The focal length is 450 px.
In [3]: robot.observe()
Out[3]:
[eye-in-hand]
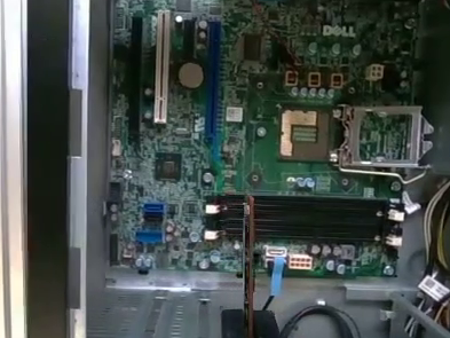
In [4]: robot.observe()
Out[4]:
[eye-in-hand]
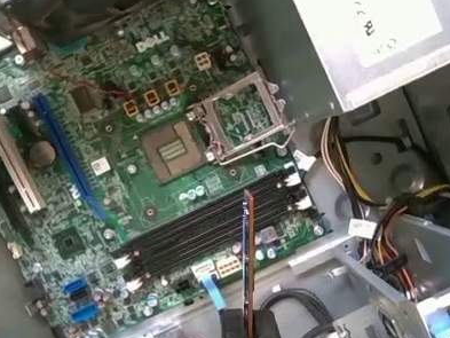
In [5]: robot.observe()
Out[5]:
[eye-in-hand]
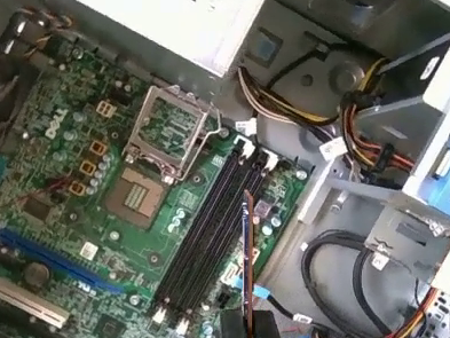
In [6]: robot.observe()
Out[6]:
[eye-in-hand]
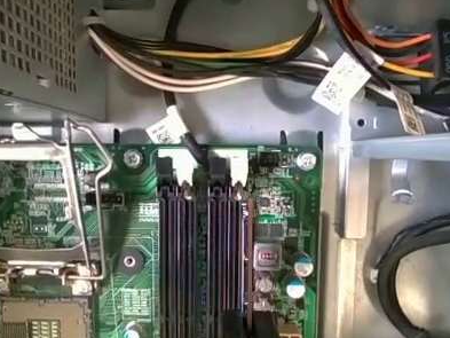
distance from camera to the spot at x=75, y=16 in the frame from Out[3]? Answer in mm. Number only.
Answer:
214
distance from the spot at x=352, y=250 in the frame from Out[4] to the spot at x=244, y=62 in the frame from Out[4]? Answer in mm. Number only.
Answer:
178
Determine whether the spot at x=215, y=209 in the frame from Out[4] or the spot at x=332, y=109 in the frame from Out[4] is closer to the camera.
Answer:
spot at x=332, y=109 in the frame from Out[4]
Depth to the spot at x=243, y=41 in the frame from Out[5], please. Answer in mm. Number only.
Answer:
228
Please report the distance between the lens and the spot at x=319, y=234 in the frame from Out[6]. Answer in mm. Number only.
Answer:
190
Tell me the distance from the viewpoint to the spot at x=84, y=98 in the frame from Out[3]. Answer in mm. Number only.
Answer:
217
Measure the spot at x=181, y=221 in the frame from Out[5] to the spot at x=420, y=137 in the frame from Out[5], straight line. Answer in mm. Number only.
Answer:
189
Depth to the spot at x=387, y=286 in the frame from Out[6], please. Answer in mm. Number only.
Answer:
200
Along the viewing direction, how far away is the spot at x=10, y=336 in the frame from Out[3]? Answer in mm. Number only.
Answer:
386
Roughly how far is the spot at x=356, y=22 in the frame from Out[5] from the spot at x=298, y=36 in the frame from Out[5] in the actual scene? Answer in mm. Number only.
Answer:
153
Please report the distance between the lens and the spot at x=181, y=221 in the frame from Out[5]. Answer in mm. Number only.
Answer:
368
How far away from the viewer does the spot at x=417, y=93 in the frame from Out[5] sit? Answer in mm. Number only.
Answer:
239
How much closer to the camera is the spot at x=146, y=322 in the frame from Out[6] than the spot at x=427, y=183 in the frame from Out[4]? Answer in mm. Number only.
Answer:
194
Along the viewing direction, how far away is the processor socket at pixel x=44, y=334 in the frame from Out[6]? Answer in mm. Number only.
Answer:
189
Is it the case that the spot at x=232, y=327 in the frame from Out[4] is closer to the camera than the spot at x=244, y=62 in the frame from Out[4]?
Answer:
yes
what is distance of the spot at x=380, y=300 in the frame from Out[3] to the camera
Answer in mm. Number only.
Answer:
393
